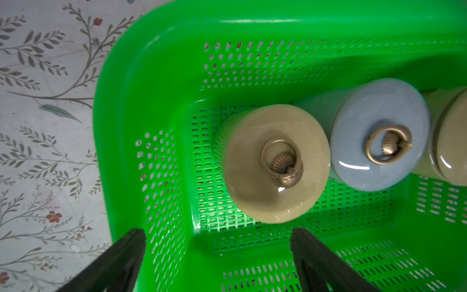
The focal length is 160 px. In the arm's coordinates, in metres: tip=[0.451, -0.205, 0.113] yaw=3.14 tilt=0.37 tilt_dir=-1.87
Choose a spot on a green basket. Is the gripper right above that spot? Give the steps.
Green basket: at (208, 60)
Going straight down, the gripper lands at: (212, 179)
Offset right in the image ~ -0.005 m
Offset up in the image ~ 0.105 m
Image right, in the arm's axes = (cos(yaw), sin(yaw)) = (cos(3.14), sin(3.14)) = (-1.000, 0.002)
Image up, in the arm's axes = (-sin(yaw), cos(yaw)) = (-0.002, -1.000)
Move = offset right * image right + offset up * image up = -0.005 * (-1.000, 0.002) + 0.105 * (-0.002, -1.000) = (0.005, -0.105) m
Target = tip + move = (0.451, -0.205) + (0.005, -0.105) = (0.456, -0.310) m
Length of the move = sqrt(0.005**2 + (-0.105)**2) = 0.105 m
Lined up (within 0.02 m)? 0.105 >= 0.02, so no
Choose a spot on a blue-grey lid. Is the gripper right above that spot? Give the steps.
Blue-grey lid: at (386, 102)
Going straight down, the gripper lands at: (212, 179)
Offset right in the image ~ 0.113 m
Offset up in the image ~ 0.074 m
Image right, in the arm's axes = (cos(yaw), sin(yaw)) = (cos(3.14), sin(3.14)) = (-1.000, 0.002)
Image up, in the arm's axes = (-sin(yaw), cos(yaw)) = (-0.002, -1.000)
Move = offset right * image right + offset up * image up = 0.113 * (-1.000, 0.002) + 0.074 * (-0.002, -1.000) = (-0.113, -0.074) m
Target = tip + move = (0.451, -0.205) + (-0.113, -0.074) = (0.338, -0.279) m
Length of the move = sqrt((-0.113)**2 + (-0.074)**2) = 0.135 m
Lined up (within 0.02 m)? 0.135 >= 0.02, so no
